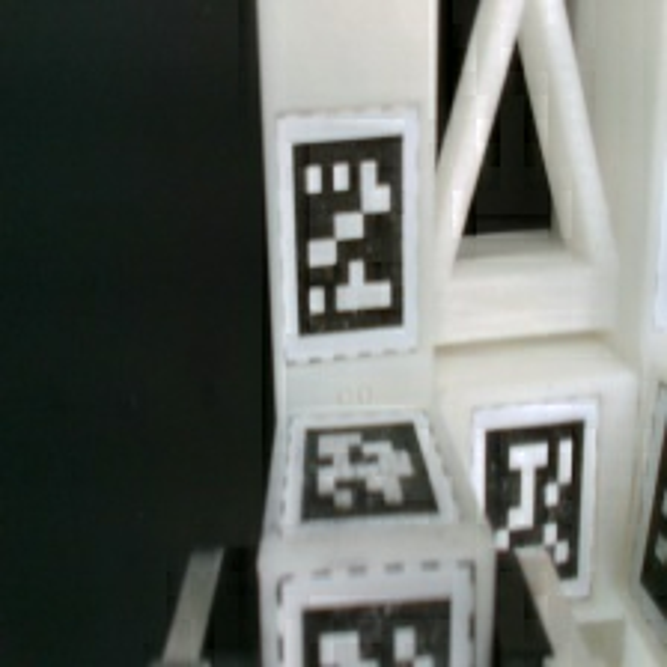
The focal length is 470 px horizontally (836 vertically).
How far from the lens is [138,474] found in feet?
0.630

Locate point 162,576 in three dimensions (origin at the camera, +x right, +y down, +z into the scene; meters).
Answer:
(-0.074, 0.059, 0.199)

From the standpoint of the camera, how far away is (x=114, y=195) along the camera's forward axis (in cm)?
17.6

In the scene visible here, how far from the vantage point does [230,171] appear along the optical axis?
17.6cm

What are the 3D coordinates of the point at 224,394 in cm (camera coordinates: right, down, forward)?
(-4.6, 1.5, 18.9)

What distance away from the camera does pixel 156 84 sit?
0.560 ft

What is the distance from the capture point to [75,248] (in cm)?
17.8

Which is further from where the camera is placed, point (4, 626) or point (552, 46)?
point (4, 626)

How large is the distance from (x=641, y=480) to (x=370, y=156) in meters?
0.062

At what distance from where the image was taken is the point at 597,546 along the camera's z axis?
0.092 m

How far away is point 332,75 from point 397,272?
0.022m

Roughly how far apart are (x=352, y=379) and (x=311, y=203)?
19 millimetres

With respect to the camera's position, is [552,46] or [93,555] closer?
[552,46]

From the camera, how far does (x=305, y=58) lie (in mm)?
78

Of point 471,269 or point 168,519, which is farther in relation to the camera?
point 168,519

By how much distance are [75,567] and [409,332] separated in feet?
0.575

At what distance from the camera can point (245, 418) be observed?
19.0 centimetres

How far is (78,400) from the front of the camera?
187 mm

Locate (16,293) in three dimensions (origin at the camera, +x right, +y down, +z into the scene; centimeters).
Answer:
(-12.3, -0.7, 18.0)

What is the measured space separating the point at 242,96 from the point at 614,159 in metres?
0.123

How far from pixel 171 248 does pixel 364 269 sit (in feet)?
0.389
